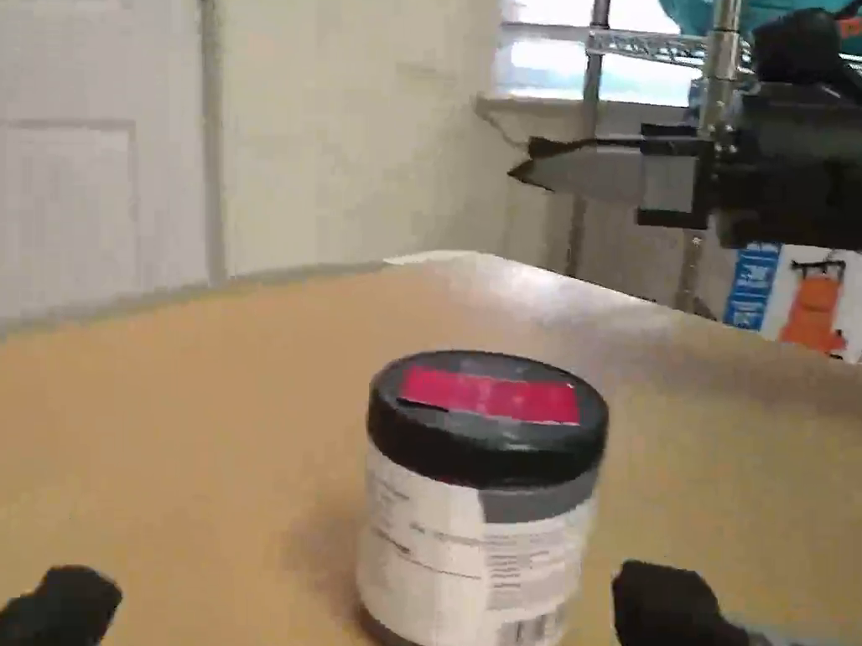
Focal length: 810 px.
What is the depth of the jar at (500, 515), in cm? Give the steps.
True span ≈ 6.6 cm
Endpoints: (365, 496), (592, 528)
Apparent span = √((592 - 365)² + (528 - 496)²) = 229 px
Distance from the camera = focal length · true span / apparent span = 810 · 6.6 / 229 = 23.3 cm
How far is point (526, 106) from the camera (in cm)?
118.4
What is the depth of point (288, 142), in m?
1.211
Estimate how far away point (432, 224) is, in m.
1.257
